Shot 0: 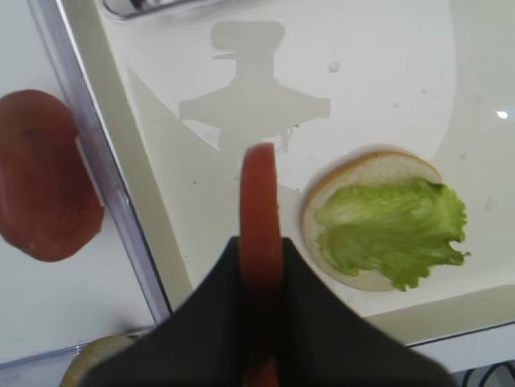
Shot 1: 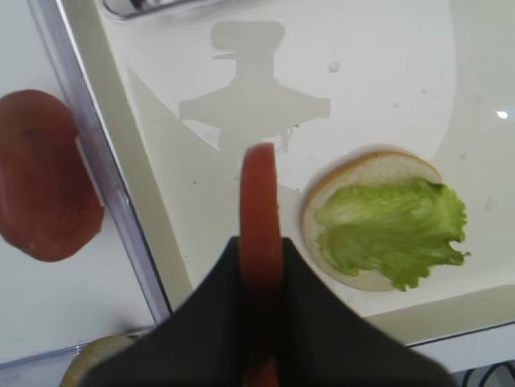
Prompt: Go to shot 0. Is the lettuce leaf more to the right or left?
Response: Right.

